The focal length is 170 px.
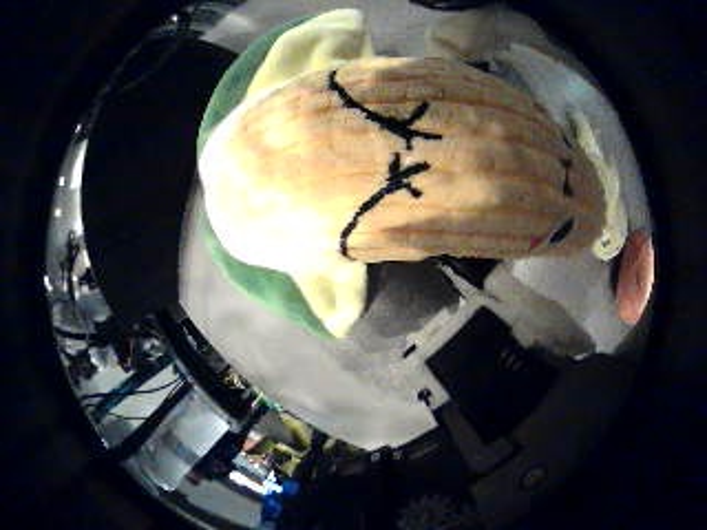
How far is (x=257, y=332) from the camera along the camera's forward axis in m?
0.14

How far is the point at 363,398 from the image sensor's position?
0.415 feet

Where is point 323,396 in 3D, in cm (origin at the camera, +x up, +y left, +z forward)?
(-14.3, 2.8, 14.4)

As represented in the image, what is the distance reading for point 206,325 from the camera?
0.639 ft

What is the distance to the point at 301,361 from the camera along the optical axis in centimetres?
13.5

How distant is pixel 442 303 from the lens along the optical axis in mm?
75

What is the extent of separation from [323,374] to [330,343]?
4.3 cm

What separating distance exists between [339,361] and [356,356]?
1.8 centimetres

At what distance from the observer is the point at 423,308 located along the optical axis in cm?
7.9

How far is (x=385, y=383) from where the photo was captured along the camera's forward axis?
0.369ft

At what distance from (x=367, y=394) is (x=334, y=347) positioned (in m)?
0.06

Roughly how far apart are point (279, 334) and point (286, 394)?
0.379ft

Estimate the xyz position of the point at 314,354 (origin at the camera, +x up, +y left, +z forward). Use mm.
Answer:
(-78, 30, 126)

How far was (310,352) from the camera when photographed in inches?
5.00

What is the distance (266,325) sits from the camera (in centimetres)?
13.6

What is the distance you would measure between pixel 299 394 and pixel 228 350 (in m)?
0.12

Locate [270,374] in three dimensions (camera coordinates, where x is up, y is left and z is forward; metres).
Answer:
(-0.137, 0.097, 0.165)
